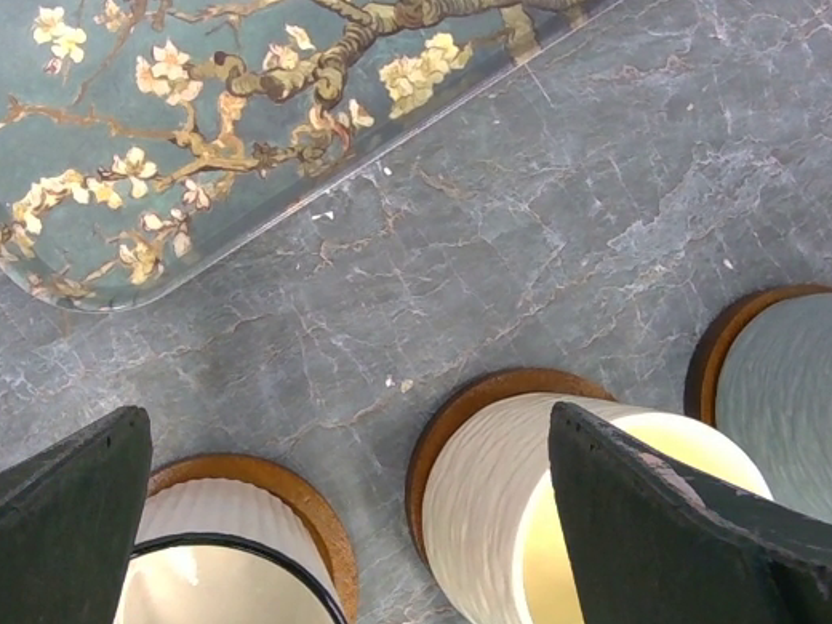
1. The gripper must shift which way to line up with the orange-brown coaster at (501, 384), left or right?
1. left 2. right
2. right
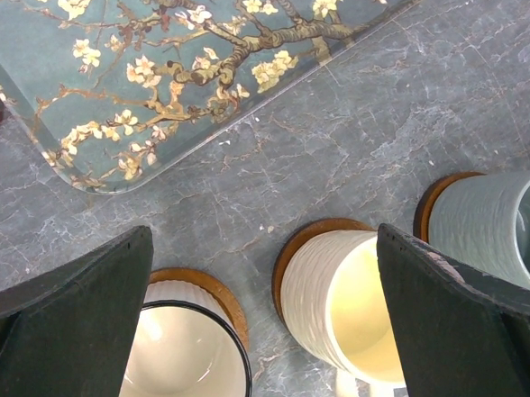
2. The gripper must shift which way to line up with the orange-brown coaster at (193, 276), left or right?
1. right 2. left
2. left
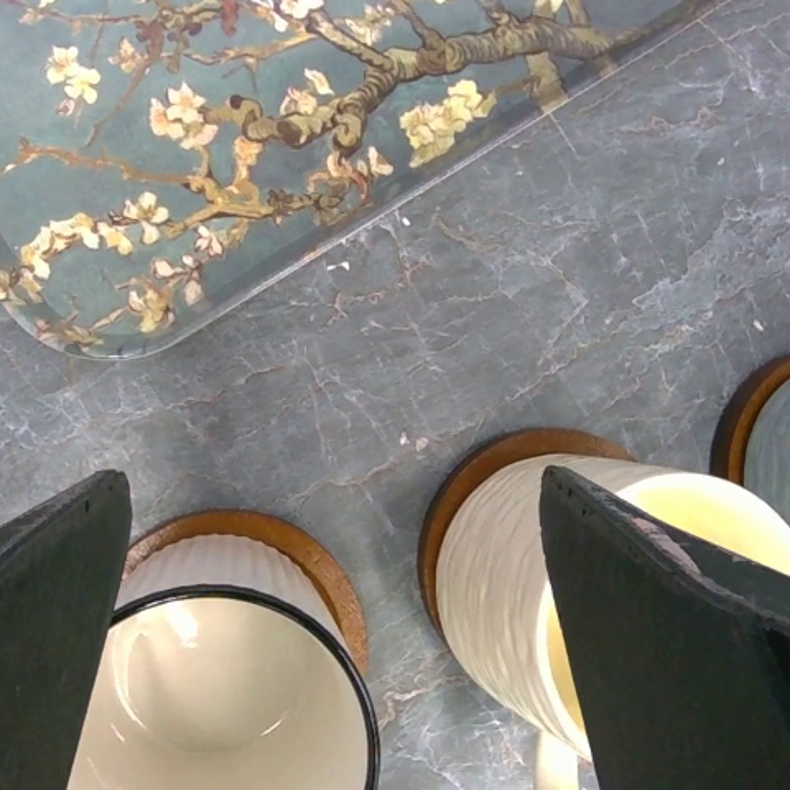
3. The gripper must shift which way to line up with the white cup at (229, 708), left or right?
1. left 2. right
1. left
